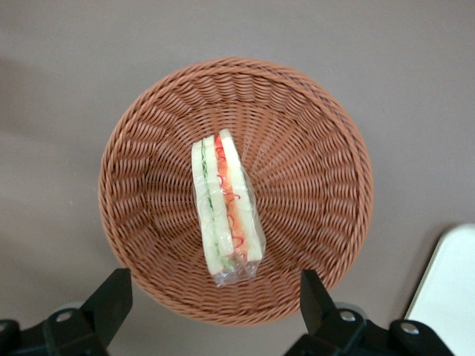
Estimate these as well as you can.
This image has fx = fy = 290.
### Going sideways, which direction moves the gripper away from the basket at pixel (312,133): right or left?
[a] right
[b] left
b

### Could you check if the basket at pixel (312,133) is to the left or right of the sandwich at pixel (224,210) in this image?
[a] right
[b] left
a

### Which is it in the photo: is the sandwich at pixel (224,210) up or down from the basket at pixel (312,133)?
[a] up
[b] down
b

